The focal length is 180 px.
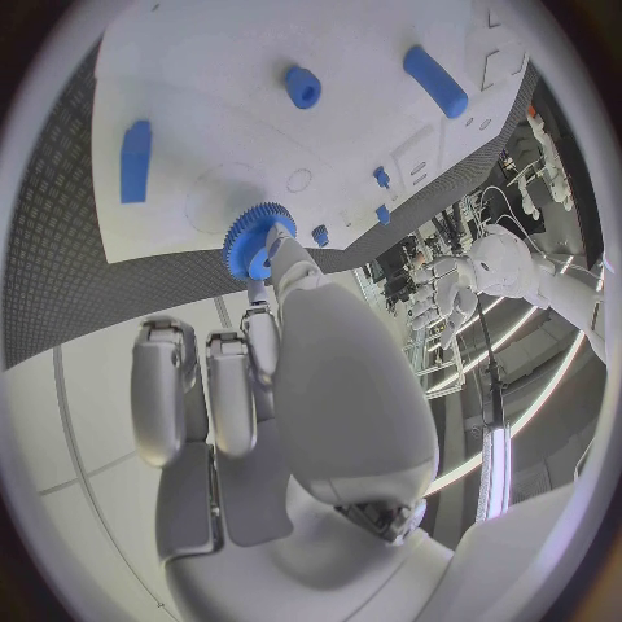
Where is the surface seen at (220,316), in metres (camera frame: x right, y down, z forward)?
(-0.470, 0.025, 0.916)

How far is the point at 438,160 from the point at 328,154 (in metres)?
0.19

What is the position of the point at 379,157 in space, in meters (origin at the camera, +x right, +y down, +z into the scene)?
(0.078, -0.130, 0.147)

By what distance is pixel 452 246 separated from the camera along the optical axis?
0.60 meters

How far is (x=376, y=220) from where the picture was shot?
0.32 metres

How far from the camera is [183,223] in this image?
112 mm

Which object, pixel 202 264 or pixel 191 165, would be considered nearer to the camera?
pixel 191 165

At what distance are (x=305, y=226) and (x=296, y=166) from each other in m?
0.09

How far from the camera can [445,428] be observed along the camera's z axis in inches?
70.41

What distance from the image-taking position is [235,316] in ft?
3.28

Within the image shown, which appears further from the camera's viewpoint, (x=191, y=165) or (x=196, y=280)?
(x=196, y=280)

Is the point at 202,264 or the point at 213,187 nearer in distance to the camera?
the point at 213,187

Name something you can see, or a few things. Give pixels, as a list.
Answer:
- board (233, 79)
- gear (257, 242)

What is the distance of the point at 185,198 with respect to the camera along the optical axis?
0.10m

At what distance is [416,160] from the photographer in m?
0.15

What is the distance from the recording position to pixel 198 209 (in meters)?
0.11

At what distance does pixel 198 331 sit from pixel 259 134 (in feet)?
3.00

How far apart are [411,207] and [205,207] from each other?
41.9 centimetres
